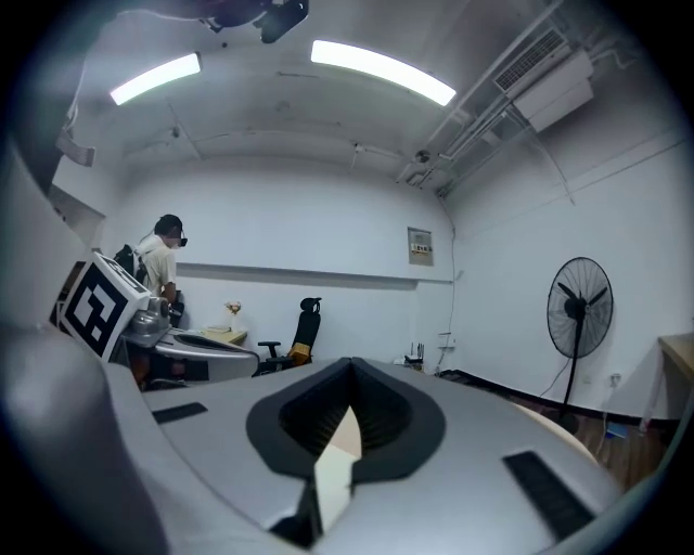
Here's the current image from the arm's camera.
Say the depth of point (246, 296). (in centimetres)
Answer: It's about 166.6 centimetres away.
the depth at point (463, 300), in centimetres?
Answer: It's about 210.1 centimetres away.
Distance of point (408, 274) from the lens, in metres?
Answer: Depth: 2.096 metres.
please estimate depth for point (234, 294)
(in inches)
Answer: That's 64.2 inches.
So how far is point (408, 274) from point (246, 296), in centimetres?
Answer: Just about 200.3 centimetres.
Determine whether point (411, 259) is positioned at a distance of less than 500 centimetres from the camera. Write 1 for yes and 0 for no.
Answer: 1
